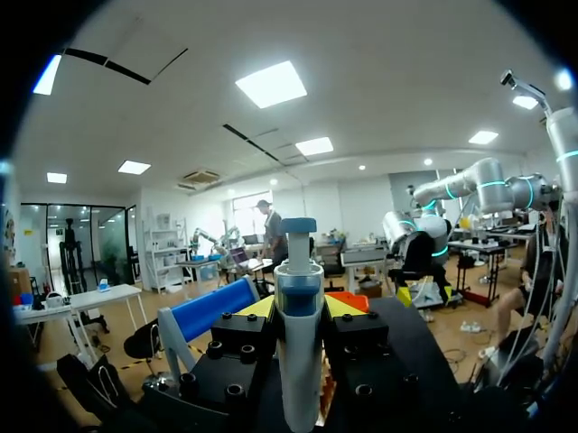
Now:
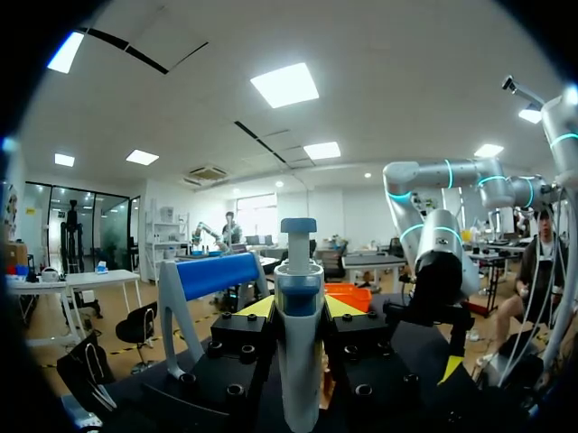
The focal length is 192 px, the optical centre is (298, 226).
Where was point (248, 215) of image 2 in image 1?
[245, 214]
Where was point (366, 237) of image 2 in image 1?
[364, 230]
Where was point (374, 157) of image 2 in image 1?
[367, 150]
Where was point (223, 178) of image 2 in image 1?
[217, 180]
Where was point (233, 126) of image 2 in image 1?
[222, 129]
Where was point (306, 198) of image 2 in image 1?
[302, 194]
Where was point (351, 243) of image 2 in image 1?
[350, 236]
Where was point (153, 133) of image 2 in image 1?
[143, 142]
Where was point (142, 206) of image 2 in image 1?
[138, 214]
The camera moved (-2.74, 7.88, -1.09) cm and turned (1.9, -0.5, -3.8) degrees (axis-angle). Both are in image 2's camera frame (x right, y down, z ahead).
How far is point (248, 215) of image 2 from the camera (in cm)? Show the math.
Same point in image 1: (245, 214)
Lens distortion: small
Without the rotation = (245, 214) rotated by (-1.9, 0.5, 3.8) degrees = (248, 217)
Shift in y = 217 - 215 = 2 px, too small to triangulate
Depth ~ 597.9 cm
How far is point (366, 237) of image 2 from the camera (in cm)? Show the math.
Same point in image 1: (364, 230)
Lens distortion: small
Without the rotation = (364, 230) rotated by (-1.9, 0.5, 3.8) degrees = (365, 241)
Shift in y = 241 - 237 = 4 px, too small to triangulate
Depth ~ 515.0 cm
